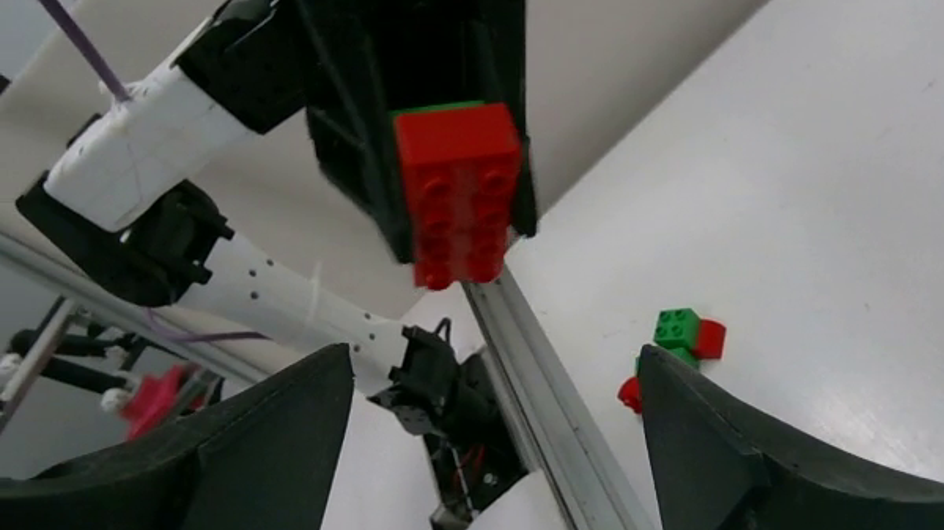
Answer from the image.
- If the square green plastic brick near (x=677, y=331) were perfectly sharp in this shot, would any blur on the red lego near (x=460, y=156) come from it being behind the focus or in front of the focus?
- In front of the focus.
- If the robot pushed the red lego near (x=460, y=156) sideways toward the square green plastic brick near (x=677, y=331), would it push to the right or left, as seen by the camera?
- Right.
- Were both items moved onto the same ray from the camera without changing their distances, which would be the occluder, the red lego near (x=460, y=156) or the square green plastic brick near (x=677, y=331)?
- The red lego.
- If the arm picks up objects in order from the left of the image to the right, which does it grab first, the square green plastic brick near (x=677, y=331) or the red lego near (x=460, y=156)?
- The red lego.
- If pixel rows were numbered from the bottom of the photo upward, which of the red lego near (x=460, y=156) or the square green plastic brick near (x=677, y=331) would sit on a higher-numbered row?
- The red lego.
